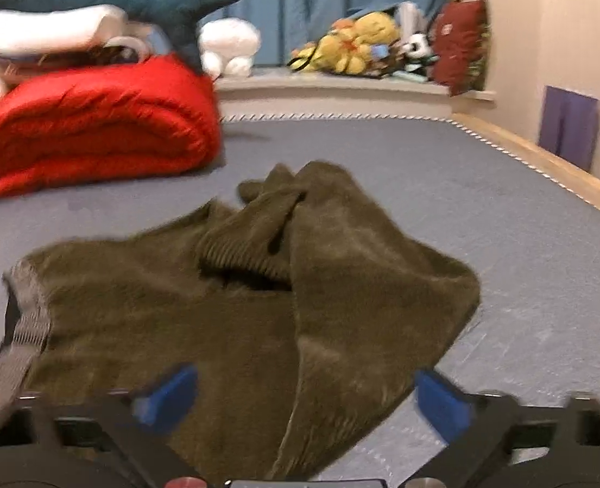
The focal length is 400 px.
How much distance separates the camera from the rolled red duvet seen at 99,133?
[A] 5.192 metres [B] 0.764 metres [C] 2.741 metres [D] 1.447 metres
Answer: B
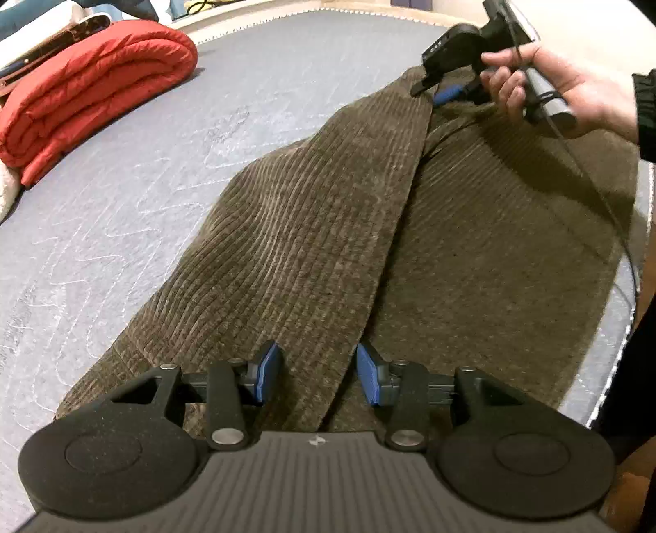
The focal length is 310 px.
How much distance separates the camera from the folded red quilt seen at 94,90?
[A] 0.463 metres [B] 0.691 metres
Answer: A
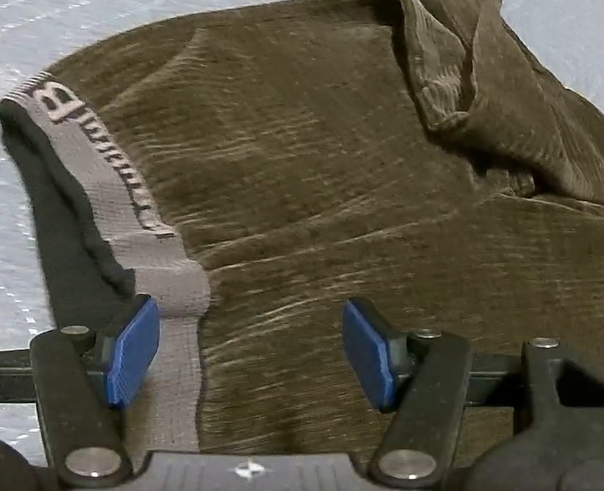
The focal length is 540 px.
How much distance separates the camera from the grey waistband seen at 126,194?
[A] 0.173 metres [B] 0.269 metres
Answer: B
